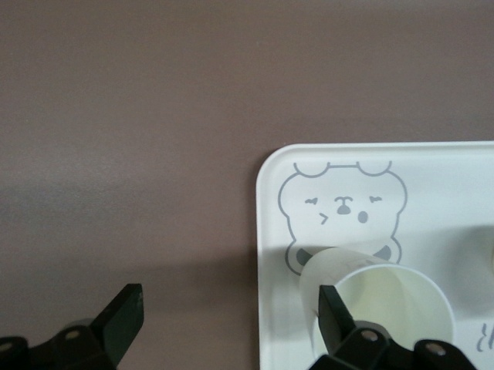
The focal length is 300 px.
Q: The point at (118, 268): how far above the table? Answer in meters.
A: around 0.00 m
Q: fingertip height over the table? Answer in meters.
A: around 0.07 m
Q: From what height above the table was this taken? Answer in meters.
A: around 0.24 m
